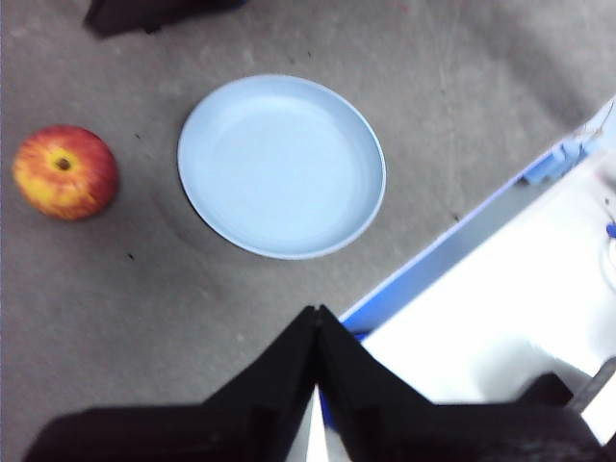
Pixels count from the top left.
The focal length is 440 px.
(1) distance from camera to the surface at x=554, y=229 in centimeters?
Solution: That's 47.4 cm.
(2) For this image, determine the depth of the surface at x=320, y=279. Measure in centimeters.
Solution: Roughly 40.6 cm.
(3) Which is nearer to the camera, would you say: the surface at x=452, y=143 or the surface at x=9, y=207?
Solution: The surface at x=9, y=207 is the nearer one.
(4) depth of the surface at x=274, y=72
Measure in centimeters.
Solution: It's roughly 48.6 cm from the lens.
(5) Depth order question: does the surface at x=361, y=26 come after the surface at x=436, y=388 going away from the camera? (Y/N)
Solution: Y
